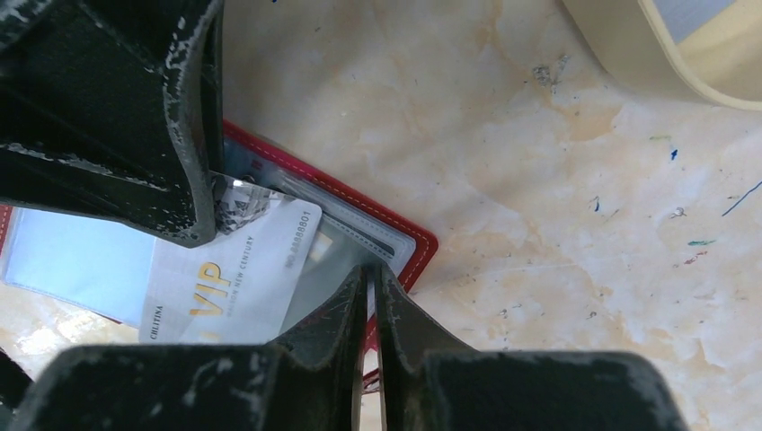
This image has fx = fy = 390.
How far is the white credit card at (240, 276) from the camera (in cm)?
14.7
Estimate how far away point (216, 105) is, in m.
0.117
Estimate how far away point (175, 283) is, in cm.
15.1
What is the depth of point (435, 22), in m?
0.133
